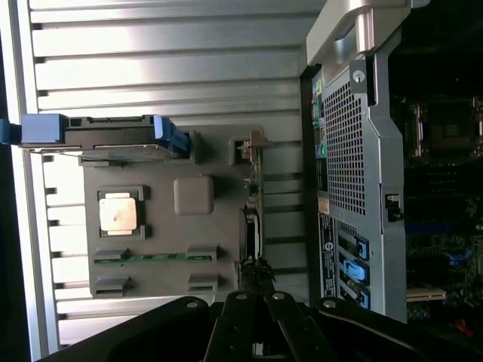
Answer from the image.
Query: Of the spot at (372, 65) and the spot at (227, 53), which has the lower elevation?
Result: the spot at (227, 53)
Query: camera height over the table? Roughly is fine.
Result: 37 centimetres
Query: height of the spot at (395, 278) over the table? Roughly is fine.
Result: 17 centimetres
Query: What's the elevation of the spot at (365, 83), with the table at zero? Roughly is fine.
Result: 15 centimetres
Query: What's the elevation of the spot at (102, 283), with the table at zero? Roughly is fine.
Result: 2 centimetres
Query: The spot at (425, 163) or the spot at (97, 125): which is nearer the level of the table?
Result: the spot at (425, 163)
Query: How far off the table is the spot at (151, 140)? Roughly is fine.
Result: 16 centimetres
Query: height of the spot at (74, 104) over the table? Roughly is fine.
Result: 0 centimetres
